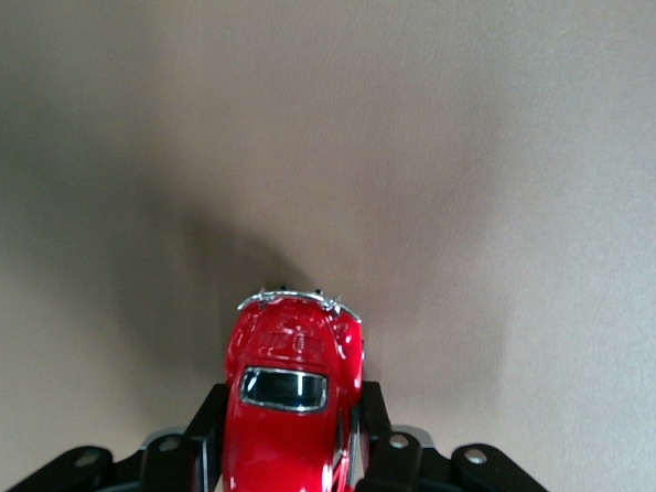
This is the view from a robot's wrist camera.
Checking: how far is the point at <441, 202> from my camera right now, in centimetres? Depth: 13.5 centimetres.
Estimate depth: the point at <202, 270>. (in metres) Close to 0.160 metres.
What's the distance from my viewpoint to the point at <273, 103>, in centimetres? It's about 13.5 centimetres away.
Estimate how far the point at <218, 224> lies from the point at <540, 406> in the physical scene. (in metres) Roughly 0.128 metres.
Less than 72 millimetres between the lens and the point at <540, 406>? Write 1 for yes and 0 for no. 0
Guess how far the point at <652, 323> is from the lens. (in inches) Somewhere near 5.3 inches.
